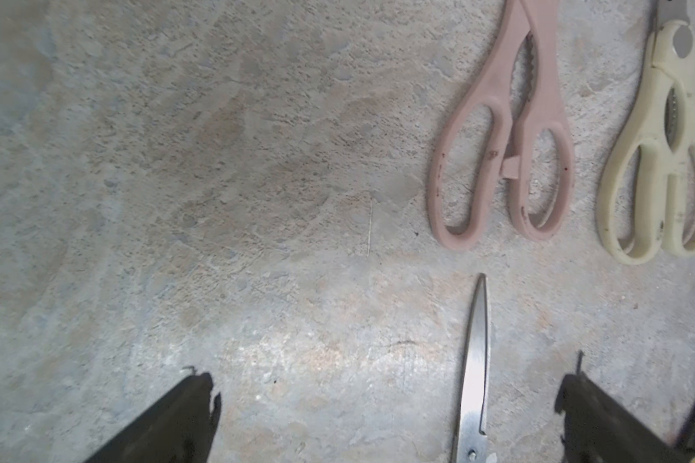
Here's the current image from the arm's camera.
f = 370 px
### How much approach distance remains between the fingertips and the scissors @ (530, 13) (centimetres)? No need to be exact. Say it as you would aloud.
twelve centimetres

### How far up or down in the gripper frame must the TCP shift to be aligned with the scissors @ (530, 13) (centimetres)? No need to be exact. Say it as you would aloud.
up seven centimetres

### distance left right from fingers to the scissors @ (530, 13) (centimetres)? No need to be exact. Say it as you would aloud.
right six centimetres

